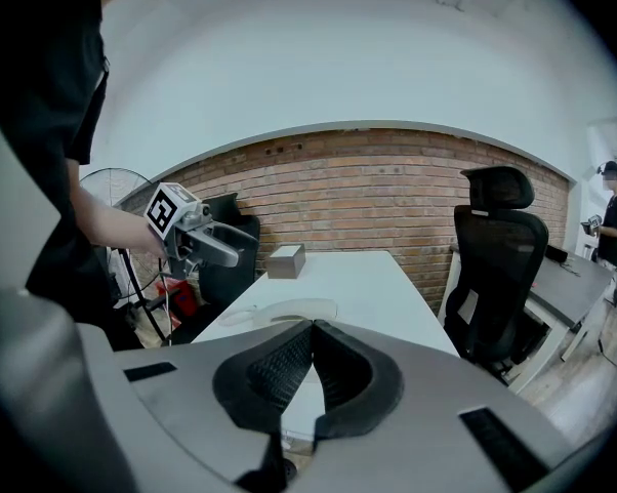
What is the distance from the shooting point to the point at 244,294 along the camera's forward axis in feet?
1.76

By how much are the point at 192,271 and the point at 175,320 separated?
1.61m

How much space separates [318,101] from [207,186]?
91.9 cm

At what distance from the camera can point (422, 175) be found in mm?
728

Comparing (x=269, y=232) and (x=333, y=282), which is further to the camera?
(x=269, y=232)

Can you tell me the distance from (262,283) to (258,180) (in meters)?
0.65

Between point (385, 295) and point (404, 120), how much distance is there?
0.82m

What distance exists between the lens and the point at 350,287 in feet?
1.74

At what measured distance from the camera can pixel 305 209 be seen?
0.91 m

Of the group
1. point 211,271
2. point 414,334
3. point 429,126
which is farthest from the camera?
point 211,271

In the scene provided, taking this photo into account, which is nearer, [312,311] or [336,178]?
[312,311]

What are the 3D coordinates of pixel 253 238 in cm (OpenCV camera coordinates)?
(-11.4, -1.7, 31.1)

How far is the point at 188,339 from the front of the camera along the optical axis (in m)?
0.66

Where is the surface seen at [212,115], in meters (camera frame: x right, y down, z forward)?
(-0.614, -0.828, 0.715)

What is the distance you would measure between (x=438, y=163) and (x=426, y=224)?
383mm

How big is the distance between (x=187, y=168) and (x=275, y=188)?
2.666 feet

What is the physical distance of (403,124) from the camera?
592 millimetres

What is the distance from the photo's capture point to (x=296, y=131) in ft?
2.36

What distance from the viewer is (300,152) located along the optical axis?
82.2cm

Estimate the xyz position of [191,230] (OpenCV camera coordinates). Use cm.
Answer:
(-18.2, -2.5, 20.9)

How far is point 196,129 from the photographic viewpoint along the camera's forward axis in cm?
75.9

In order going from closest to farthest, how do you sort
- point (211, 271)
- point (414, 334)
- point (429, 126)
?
point (414, 334) → point (429, 126) → point (211, 271)

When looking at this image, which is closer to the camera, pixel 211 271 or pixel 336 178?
pixel 336 178
